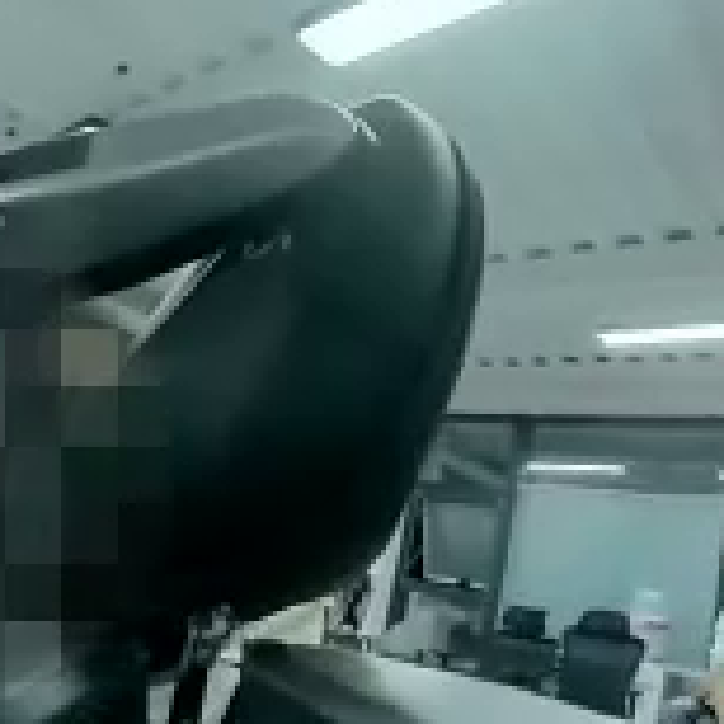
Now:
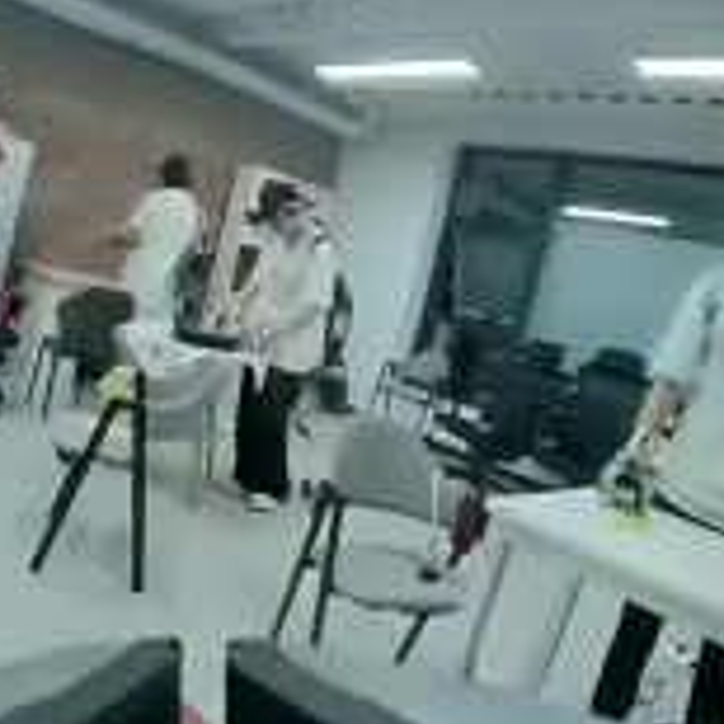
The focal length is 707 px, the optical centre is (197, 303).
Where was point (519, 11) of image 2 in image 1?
[483, 294]
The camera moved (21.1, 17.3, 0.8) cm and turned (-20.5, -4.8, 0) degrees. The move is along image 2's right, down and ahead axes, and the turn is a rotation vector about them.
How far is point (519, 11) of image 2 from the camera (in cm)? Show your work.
Same point in image 1: (483, 294)
Lens distortion: too large to triangulate
Estimated depth ≈ 333.6 cm
